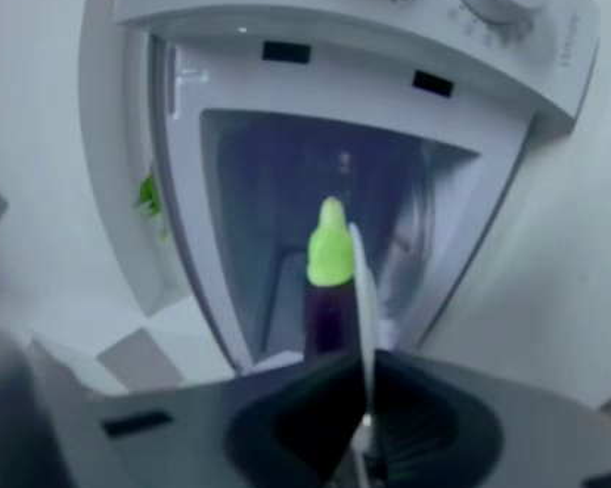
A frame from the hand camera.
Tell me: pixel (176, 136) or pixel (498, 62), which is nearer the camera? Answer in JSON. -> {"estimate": "pixel (498, 62)"}
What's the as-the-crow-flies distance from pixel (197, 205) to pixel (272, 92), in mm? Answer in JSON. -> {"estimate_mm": 83}
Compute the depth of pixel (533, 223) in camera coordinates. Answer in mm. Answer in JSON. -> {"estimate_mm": 100}
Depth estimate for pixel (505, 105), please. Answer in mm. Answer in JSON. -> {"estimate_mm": 87}
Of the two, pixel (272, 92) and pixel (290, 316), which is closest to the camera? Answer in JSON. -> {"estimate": "pixel (272, 92)"}
